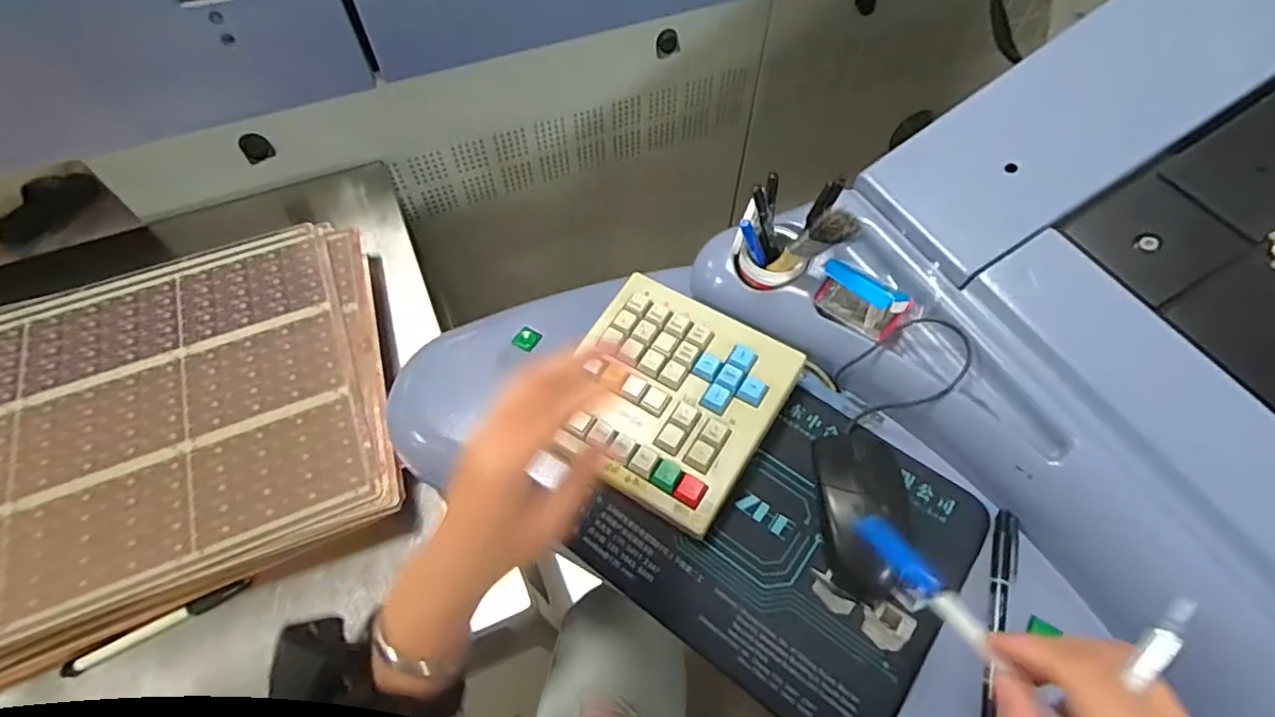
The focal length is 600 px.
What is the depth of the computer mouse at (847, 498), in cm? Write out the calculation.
Edge pixels: (854, 426), (876, 602)
True span ≈ 12.3 cm
Span in the image = √((876 − 854)² + (602 − 426)²) = 177 px
Distance from the camera = focal length × true span ÷ span in the image = 600 × 12.3 ÷ 177 = 41.7 cm
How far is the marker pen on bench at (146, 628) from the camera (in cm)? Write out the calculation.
Edge pixels: (59, 674), (252, 579)
True span ≈ 17.7 cm
Span in the image = √((252 − 59)² + (674 − 579)²) = 215 px
Distance from the camera = focal length × true span ÷ span in the image = 600 × 17.7 ÷ 215 = 49.4 cm
